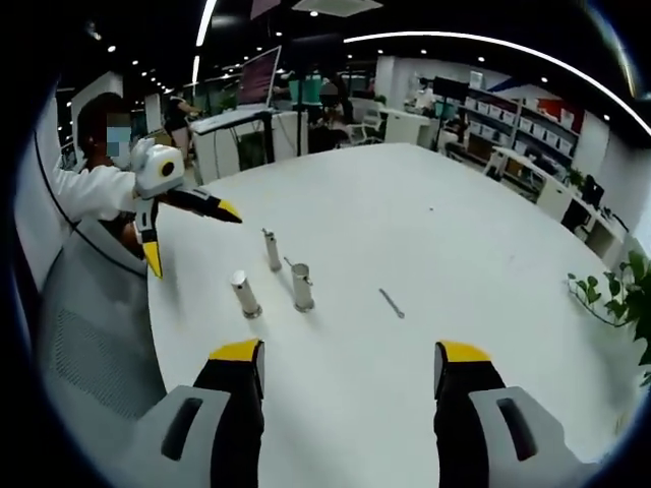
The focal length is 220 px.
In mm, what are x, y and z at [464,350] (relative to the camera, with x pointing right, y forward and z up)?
(61, 85, -49)

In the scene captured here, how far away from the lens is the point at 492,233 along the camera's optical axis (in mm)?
420

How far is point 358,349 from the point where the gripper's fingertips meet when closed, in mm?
111

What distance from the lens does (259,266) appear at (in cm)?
30.8

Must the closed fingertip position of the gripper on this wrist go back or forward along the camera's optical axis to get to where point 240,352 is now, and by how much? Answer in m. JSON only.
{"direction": "back", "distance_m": 0.041}

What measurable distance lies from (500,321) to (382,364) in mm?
198

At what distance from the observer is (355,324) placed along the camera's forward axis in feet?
0.81

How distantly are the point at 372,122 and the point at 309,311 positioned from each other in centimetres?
351.1

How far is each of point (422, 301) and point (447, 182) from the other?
511 mm

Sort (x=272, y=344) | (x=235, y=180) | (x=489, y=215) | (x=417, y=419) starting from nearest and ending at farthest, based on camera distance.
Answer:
(x=417, y=419) → (x=272, y=344) → (x=489, y=215) → (x=235, y=180)

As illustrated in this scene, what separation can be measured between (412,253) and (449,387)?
298 mm

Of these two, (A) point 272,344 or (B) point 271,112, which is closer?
(A) point 272,344

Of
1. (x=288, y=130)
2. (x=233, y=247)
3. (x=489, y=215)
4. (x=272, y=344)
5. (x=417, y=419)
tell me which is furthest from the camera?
(x=288, y=130)

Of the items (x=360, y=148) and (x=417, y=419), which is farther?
(x=360, y=148)

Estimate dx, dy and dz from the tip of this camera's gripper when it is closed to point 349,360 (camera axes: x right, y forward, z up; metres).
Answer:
(0.007, 0.087, -0.058)

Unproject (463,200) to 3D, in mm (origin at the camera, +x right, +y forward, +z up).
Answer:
(353, 533, 139)

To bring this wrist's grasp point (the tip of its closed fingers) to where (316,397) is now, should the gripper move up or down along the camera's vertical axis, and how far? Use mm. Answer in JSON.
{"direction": "down", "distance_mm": 85}

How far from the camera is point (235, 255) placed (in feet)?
1.06

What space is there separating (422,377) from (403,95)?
582.3cm

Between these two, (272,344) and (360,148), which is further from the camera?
(360,148)

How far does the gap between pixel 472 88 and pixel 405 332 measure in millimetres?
5632

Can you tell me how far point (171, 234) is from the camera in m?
0.36

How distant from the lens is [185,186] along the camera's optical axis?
270 millimetres

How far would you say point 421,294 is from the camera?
28.5cm

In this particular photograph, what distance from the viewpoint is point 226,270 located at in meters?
0.30

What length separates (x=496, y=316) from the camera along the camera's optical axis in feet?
0.82

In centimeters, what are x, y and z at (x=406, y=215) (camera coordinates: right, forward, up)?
(14.4, 44.3, 7.4)
